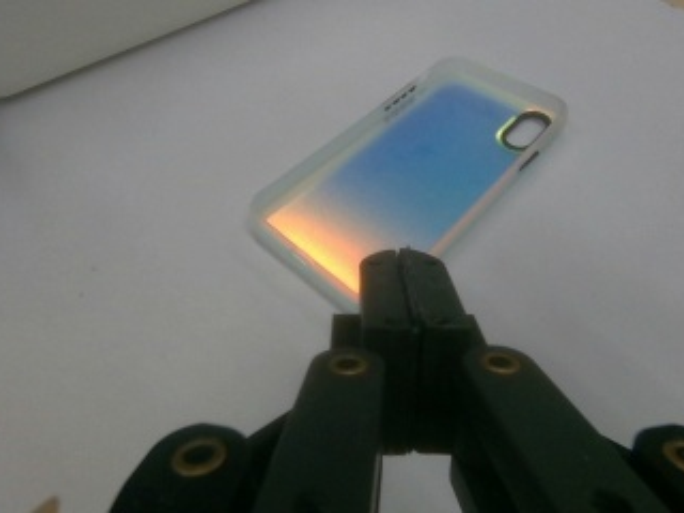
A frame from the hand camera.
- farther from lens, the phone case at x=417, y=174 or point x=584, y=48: point x=584, y=48
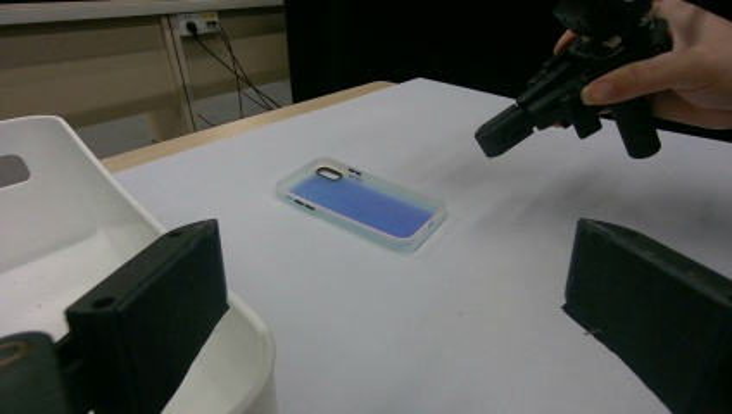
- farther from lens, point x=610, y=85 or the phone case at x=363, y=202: phone case at x=363, y=202
